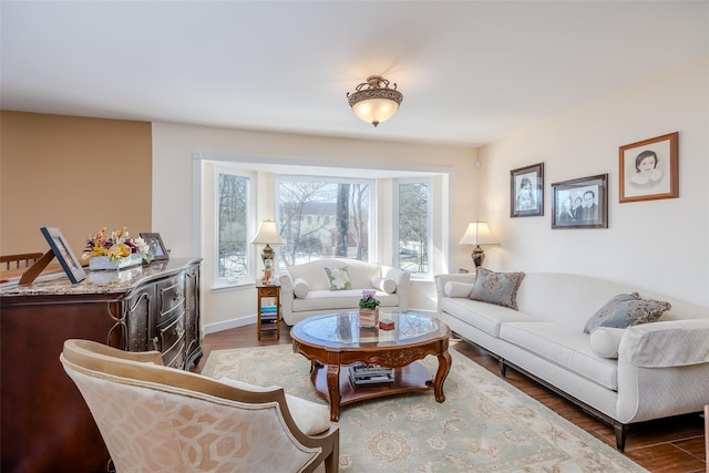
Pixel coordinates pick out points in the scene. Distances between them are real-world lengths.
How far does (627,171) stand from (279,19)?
3.09 meters

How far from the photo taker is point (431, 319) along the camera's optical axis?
305cm

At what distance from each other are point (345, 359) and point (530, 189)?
3154 mm

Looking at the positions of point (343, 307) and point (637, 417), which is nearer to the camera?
point (637, 417)

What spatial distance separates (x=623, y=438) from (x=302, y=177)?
4527 mm

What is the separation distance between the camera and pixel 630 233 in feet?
9.68

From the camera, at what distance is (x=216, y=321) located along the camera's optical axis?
174 inches

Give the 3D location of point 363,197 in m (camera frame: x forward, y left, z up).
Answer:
(5.51, -0.15, 0.64)

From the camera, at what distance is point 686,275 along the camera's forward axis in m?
2.54

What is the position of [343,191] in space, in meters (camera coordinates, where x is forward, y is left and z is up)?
(5.44, 0.17, 0.73)

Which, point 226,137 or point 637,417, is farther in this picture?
point 226,137

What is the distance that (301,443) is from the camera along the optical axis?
129 centimetres

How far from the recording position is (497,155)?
467 centimetres

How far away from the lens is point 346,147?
457 centimetres

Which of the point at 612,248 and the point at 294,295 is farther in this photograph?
the point at 294,295

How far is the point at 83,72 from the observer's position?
2668 mm

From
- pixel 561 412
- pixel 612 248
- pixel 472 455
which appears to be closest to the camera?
pixel 472 455

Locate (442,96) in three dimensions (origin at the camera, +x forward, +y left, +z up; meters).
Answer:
(3.14, -0.82, 1.30)

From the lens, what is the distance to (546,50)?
234cm

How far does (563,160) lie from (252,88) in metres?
3.27

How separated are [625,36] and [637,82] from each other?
3.12ft

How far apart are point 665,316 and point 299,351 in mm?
2668

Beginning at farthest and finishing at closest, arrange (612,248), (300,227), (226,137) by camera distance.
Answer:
1. (300,227)
2. (226,137)
3. (612,248)
